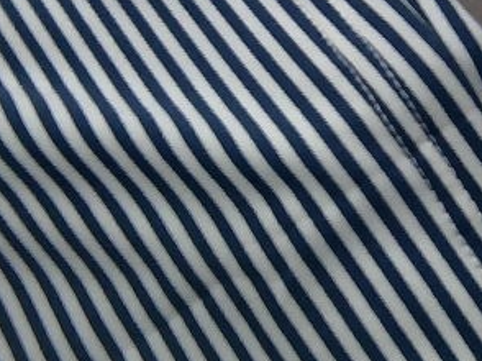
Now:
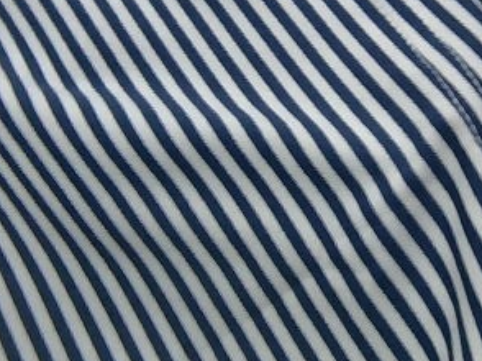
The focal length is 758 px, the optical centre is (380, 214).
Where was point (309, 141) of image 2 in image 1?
[224, 142]
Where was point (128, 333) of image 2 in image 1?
[32, 351]
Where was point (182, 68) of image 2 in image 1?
[91, 64]
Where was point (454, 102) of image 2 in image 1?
[378, 98]
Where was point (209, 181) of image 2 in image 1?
[116, 185]
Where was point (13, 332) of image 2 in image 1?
out of view
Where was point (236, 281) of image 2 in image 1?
[148, 292]
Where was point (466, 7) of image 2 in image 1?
out of view
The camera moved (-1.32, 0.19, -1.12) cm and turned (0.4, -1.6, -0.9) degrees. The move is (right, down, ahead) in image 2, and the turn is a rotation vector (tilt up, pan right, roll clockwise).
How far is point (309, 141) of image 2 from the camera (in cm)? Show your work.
Same point in image 1: (224, 142)
Lens distortion: small
Without the rotation = (224, 142) rotated by (-0.4, 1.6, 0.9) degrees = (247, 145)
Disparity in x = 247 - 309 = -62 px
Pixels from centre = 247 - 380 = -133 px
Depth = (focal length · move right - pixels from centre · move ahead) / disparity = (758 · (-1.32) - (-133) · (-1.12)) / (-62) = (-1000.56 - 148.96) / (-62) = -1149.52 / (-62) = 18.5 cm
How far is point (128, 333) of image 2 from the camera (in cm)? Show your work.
Same point in image 1: (32, 351)
Lens distortion: small
Without the rotation = (32, 351) rotated by (-0.4, 1.6, 0.9) degrees = (55, 349)
Disparity in x = 55 - 128 = -73 px
Pixels from centre = 55 - 380 = -325 px
Depth = (focal length · move right - pixels from centre · move ahead) / disparity = (758 · (-1.32) - (-325) · (-1.12)) / (-73) = (-1000.56 - 364) / (-73) = -1364.56 / (-73) = 18.7 cm
